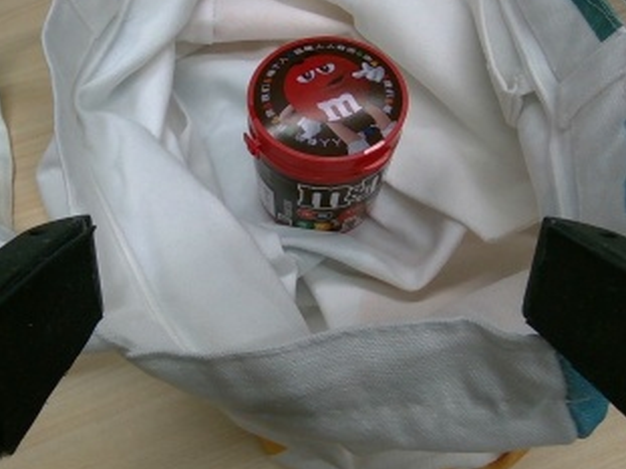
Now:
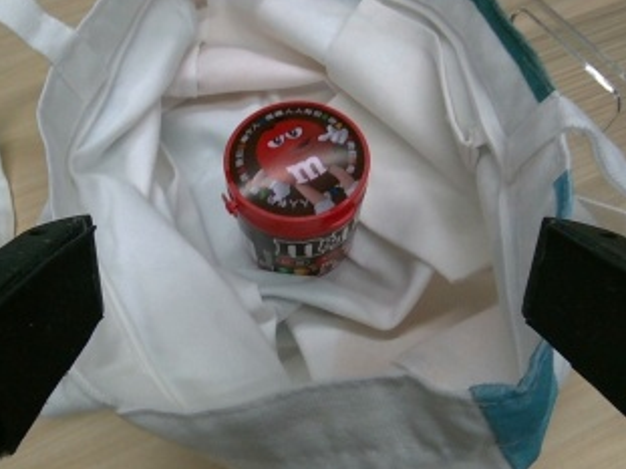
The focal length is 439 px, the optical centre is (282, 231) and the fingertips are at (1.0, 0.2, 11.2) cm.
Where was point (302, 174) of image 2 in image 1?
[334, 112]
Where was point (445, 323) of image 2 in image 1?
[472, 287]
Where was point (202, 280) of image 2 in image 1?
[219, 224]
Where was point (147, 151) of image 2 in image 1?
[160, 93]
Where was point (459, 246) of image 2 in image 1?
[494, 206]
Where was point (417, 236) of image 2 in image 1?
[448, 194]
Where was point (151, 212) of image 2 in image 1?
[164, 154]
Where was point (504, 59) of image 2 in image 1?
out of view
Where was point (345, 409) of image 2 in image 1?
[389, 357]
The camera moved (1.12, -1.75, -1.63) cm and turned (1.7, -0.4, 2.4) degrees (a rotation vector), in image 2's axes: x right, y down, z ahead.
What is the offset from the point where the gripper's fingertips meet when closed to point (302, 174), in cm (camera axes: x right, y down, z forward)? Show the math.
In image 1: (334, 112)
Lens distortion: small
Without the rotation = (334, 112) rotated by (-1.7, 0.4, -2.4) degrees = (332, 124)
Shift in y = 124 - 174 = -50 px
Pixels from centre = 124 - 231 = -107 px
Depth = (focal length × move down - pixels from centre × move ahead) / shift = (439 × (-1.75) - (-107) × (-1.63)) / (-50) = (-768.25 - 174.41) / (-50) = -942.66 / (-50) = 18.9 cm
Right of the camera = (x - centre x) × depth / focal length = (302 - 282) × 18.9 / 439 = 0.9 cm
Down from the camera = (y - centre y) × depth / focal length = (174 - 231) × 18.9 / 439 = -2.5 cm
From the fingertips = (right, down, depth) - fingertips = (0.9, -2.5, 18.9) - (1.0, 0.2, 11.2) = (-0.1, -2.7, 7.7) cm
Between the fingers? no
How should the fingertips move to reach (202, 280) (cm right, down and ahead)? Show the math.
In image 1: (219, 224)
Lens distortion: small
Without the rotation = (219, 224) rotated by (-1.7, 0.4, -2.4) degrees = (222, 240)
Shift in y = 240 - 280 = -40 px
Pixels from centre = 240 - 231 = 9 px
Depth = (focal length × move down - pixels from centre × move ahead) / shift = (439 × (-1.75) - 9 × (-1.63)) / (-40) = (-768.25 - (-14.67)) / (-40) = -753.58 / (-40) = 18.8 cm
Right of the camera = (x - centre x) × depth / focal length = (202 - 282) × 18.8 / 439 = -3.4 cm
Down from the camera = (y - centre y) × depth / focal length = (280 - 231) × 18.8 / 439 = 2.1 cm
From the fingertips = (right, down, depth) - fingertips = (-3.4, 2.1, 18.8) - (1.0, 0.2, 11.2) = (-4.4, 1.9, 7.6) cm
Between the fingers? no
